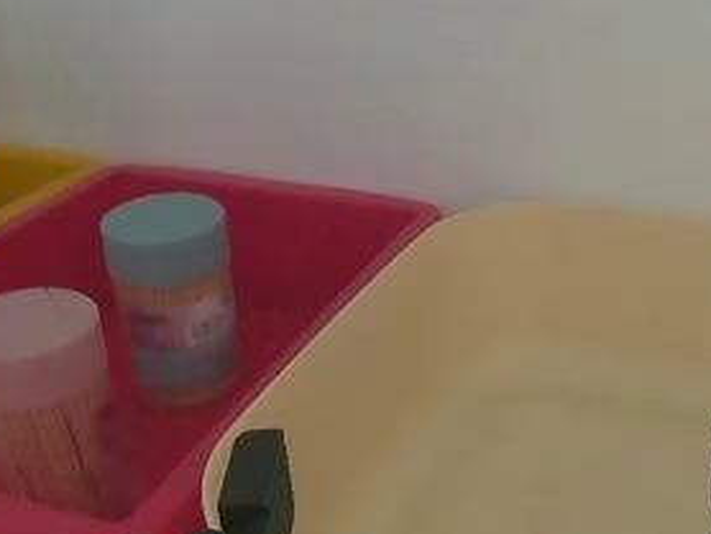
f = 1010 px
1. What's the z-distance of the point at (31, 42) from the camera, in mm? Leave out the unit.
521
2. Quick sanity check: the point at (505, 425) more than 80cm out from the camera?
No.
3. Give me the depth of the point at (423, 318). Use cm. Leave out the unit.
40.5
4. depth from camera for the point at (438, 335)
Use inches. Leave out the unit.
16.5
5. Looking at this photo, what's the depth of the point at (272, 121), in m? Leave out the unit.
0.482
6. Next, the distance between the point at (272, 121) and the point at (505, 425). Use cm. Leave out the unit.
18.3
